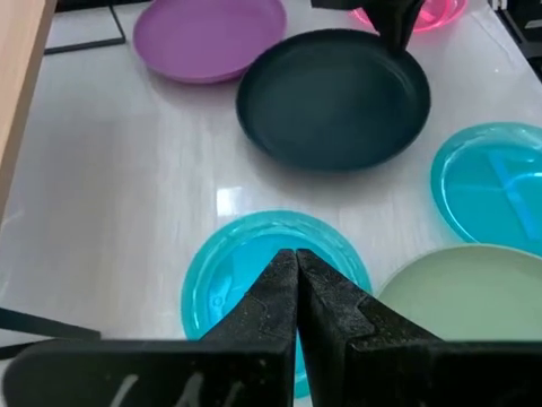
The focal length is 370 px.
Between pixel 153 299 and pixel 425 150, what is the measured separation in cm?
29.2

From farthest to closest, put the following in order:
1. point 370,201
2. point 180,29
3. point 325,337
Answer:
point 180,29 > point 370,201 > point 325,337

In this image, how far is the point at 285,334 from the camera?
0.060 m

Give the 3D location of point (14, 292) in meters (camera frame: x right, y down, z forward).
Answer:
(-0.228, 0.079, 0.316)

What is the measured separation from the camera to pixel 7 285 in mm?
319

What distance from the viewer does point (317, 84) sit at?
0.408 meters

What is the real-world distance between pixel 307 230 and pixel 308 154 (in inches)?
3.20

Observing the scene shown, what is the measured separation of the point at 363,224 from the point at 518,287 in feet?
0.415

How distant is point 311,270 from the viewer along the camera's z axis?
88mm

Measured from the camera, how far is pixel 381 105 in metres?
0.388

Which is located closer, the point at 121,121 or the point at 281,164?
the point at 281,164

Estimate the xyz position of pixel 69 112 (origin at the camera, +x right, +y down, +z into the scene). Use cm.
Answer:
(-23.6, -10.6, 42.1)

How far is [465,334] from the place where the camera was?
27.8cm

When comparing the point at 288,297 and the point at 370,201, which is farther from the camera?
the point at 370,201

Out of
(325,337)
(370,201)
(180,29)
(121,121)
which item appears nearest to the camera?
(325,337)

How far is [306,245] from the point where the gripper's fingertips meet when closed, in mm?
212

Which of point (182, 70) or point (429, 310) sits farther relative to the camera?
point (182, 70)

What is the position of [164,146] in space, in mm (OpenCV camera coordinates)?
(-114, -61, 388)

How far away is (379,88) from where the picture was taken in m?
0.399

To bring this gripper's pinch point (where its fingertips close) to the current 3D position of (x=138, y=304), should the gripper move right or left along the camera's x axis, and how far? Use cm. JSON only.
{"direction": "left", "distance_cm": 12.0}

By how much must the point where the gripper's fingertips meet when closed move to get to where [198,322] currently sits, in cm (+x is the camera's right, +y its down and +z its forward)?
(-6.6, 7.5, 17.9)

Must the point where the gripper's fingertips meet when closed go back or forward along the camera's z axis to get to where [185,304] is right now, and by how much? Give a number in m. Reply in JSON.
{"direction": "forward", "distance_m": 0.185}

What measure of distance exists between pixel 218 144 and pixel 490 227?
0.268 m

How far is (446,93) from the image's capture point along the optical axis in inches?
15.85

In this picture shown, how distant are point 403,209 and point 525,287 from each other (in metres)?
0.109

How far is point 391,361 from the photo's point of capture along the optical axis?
44 mm

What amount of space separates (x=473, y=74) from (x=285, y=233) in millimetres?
290
